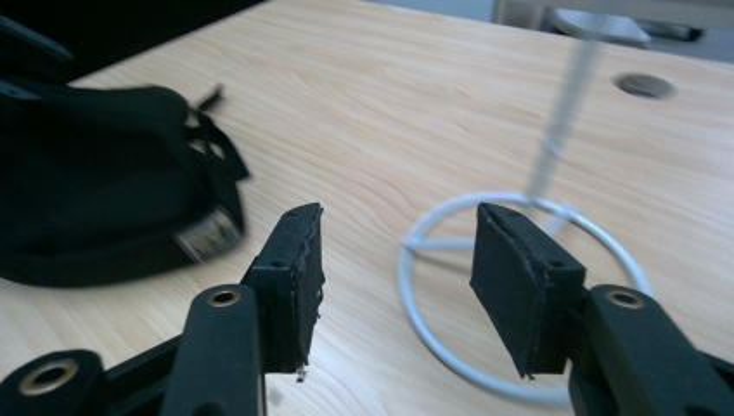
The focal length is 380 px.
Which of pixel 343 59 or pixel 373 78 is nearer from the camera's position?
pixel 373 78

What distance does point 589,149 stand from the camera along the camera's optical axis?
29.3 centimetres

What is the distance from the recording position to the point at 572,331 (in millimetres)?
71

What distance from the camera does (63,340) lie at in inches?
8.24

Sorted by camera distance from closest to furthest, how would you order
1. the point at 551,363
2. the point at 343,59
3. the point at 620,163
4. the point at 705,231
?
the point at 551,363, the point at 705,231, the point at 620,163, the point at 343,59

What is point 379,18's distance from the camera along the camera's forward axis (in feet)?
1.725

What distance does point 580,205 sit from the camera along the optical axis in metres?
0.253

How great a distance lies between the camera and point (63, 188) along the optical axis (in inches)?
9.40

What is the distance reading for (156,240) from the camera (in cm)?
22.3

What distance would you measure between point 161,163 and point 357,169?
0.137 m

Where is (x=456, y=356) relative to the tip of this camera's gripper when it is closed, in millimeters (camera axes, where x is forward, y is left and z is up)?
(76, -36, -66)

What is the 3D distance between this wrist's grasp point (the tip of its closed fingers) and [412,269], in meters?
0.119

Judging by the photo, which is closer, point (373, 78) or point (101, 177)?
point (101, 177)

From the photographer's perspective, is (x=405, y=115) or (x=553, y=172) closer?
(x=553, y=172)

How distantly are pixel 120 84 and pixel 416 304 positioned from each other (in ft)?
1.425

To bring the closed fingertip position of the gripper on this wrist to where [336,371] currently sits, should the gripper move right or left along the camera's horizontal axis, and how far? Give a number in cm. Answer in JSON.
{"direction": "left", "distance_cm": 2.3}

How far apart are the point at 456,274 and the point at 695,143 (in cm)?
23.4

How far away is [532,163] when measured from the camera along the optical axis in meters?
0.287

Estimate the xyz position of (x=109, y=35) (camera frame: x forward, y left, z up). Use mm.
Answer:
(612, 419, 285)

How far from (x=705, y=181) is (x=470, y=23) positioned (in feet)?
1.116

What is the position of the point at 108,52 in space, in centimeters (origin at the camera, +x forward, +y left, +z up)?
(61.7, 42.6, 25.9)

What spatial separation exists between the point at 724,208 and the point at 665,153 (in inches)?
2.35

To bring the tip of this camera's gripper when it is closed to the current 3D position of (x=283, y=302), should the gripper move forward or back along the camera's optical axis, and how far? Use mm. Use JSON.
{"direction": "back", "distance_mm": 39}

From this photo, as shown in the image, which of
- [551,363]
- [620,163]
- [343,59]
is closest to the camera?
[551,363]

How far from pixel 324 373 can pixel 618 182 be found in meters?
0.238

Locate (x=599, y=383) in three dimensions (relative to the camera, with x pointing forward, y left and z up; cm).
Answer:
(6.3, -4.0, -3.0)

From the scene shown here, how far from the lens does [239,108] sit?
377mm
